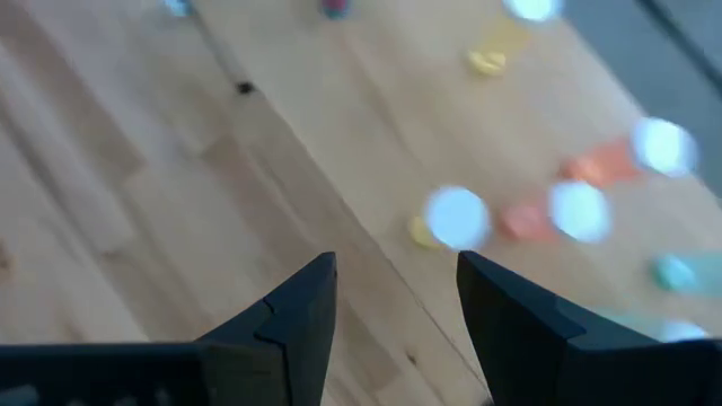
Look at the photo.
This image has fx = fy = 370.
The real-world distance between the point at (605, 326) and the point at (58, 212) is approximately 17 in.
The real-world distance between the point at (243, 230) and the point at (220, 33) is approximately 7 in.
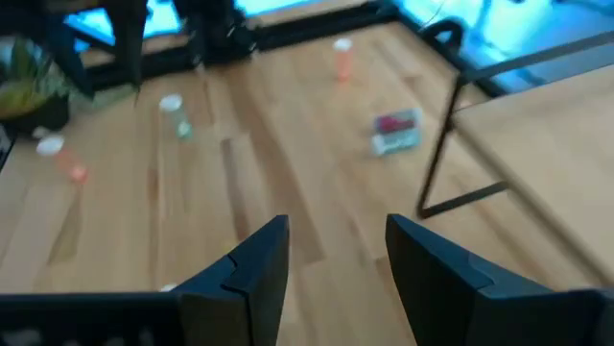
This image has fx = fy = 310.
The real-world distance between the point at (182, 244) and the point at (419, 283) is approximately 13 in.
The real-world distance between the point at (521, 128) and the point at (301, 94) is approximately 14 in.
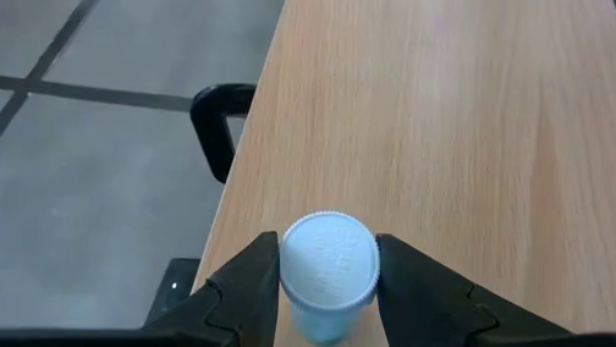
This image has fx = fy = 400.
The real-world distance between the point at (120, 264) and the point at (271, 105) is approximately 44 in.
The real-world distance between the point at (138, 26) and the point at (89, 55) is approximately 9 in.
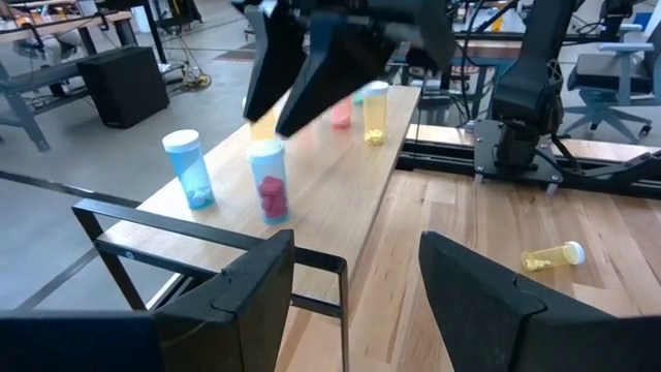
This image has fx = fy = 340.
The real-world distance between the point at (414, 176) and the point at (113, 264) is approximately 17 in.
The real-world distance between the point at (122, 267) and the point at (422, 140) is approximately 20 in.
